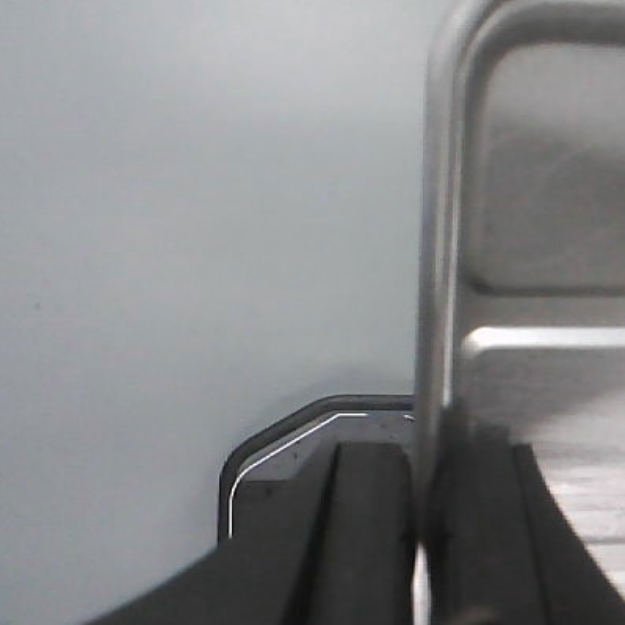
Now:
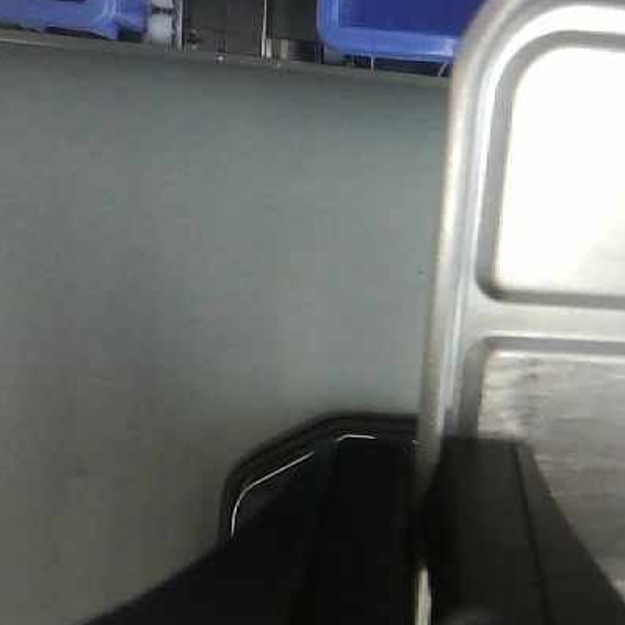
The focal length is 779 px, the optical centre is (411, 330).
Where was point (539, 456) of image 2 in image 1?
[537, 450]
